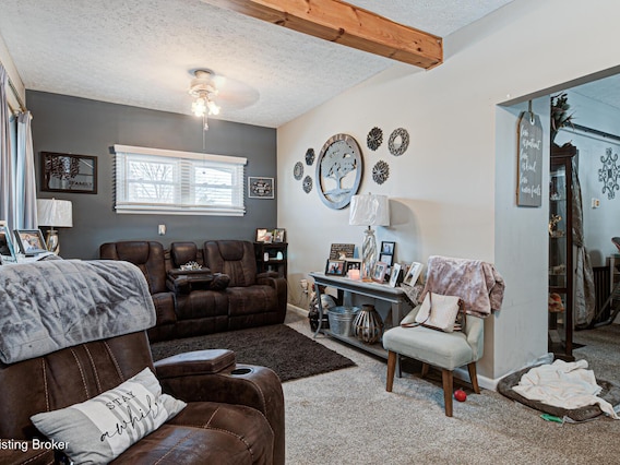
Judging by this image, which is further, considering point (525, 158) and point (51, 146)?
point (51, 146)

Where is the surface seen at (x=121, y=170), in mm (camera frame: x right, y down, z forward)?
(-2419, -790, 4606)

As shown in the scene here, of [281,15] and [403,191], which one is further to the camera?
[403,191]

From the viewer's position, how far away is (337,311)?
3.77 m

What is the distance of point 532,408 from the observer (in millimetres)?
2451

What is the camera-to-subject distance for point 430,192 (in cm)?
324

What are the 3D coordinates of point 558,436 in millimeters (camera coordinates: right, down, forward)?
(1415, 1163, 2141)

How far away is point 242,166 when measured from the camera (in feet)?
17.9

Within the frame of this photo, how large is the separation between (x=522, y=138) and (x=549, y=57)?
24.9 inches

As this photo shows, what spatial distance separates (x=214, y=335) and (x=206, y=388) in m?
2.65

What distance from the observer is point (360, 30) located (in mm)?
2652

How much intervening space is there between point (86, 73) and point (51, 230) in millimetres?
1736

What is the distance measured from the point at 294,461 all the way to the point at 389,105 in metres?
3.14

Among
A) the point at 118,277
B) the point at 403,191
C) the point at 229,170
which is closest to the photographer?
the point at 118,277

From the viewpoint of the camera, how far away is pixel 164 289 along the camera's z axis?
4.38m

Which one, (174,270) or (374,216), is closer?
(374,216)

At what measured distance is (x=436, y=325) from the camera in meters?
2.72

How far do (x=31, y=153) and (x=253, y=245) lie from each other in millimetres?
2763

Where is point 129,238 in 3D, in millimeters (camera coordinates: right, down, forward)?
(-2360, 79, 4686)

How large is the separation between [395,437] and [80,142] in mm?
4617

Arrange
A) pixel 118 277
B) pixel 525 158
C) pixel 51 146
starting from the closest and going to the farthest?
pixel 118 277 < pixel 525 158 < pixel 51 146

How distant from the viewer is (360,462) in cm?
189

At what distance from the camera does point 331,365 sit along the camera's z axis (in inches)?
124
